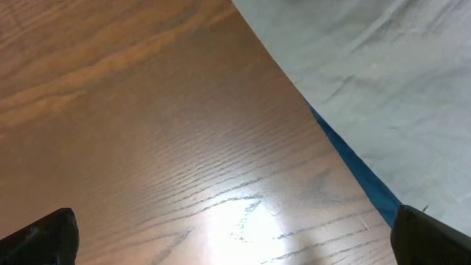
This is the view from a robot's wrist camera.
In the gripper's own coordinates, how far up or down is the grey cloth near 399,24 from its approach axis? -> You'd move 0.027 m up.
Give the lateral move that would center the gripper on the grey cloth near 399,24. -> I'd say 0.152 m to the right.
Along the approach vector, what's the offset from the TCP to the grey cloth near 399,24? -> Approx. 0.229 m.
